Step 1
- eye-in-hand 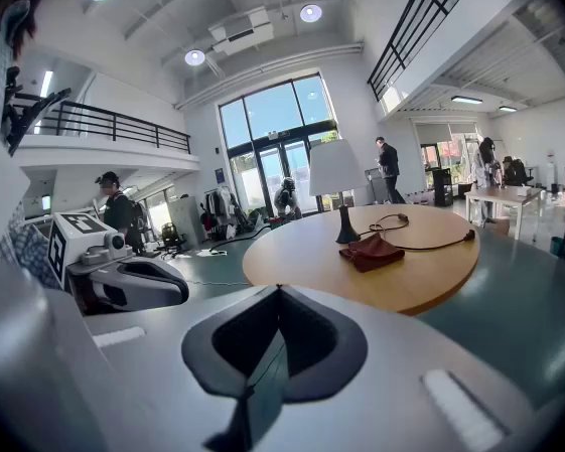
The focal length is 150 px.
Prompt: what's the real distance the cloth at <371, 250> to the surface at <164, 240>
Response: Roughly 18.4 ft

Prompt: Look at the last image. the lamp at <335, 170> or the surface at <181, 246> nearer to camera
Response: The lamp at <335, 170>

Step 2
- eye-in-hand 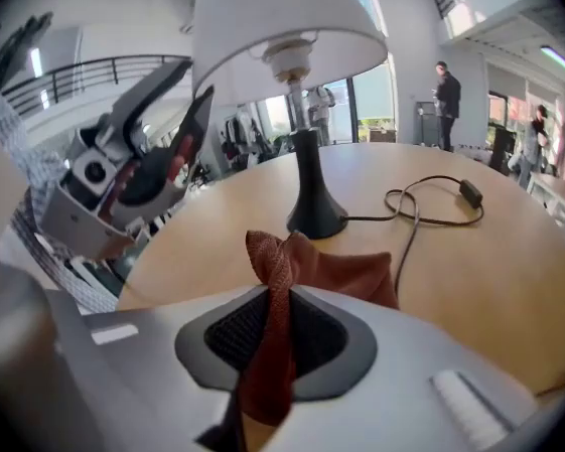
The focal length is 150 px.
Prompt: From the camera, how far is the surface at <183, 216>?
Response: Roughly 1.2 ft

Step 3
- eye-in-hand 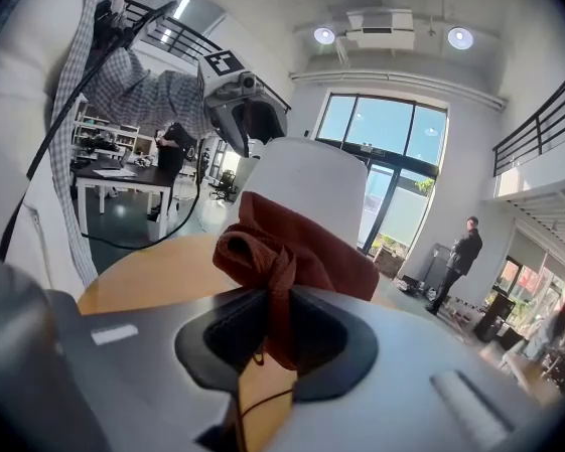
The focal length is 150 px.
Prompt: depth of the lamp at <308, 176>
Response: Roughly 0.4 ft

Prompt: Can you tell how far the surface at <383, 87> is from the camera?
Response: Roughly 8.2 ft

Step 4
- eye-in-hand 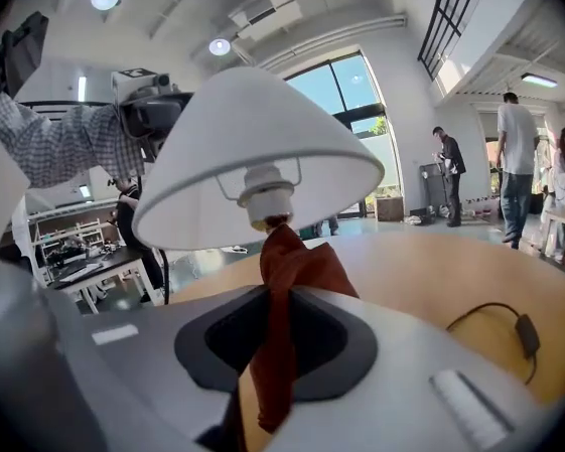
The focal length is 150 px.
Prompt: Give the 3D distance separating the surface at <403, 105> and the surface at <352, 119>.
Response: Roughly 3.8 ft

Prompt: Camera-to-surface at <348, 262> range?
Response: Roughly 1.3 ft

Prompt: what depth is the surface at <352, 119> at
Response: Roughly 9.2 ft

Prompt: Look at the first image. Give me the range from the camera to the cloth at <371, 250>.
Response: Roughly 1.3 ft

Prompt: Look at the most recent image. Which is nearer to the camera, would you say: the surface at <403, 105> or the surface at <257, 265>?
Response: The surface at <257, 265>

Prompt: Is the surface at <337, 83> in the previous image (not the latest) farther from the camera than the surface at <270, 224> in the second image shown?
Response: Yes

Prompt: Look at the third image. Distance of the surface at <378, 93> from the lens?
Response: Roughly 8.9 ft

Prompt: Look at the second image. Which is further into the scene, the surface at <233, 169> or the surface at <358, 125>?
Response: The surface at <233, 169>

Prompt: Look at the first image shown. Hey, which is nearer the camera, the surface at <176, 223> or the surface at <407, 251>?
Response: The surface at <407, 251>

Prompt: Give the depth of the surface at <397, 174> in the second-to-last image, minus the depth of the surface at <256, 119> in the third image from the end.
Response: -1.7 ft

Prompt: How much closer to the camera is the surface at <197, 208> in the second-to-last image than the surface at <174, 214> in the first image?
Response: 4.4 ft

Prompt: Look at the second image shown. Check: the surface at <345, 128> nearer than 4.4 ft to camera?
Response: No

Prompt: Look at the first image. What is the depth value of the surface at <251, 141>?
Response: Roughly 13.1 ft

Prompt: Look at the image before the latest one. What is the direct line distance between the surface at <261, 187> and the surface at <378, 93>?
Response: Roughly 16.3 ft

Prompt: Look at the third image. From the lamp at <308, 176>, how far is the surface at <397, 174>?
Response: Roughly 13.0 ft

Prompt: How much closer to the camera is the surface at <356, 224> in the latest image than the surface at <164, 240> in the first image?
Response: 4.1 ft

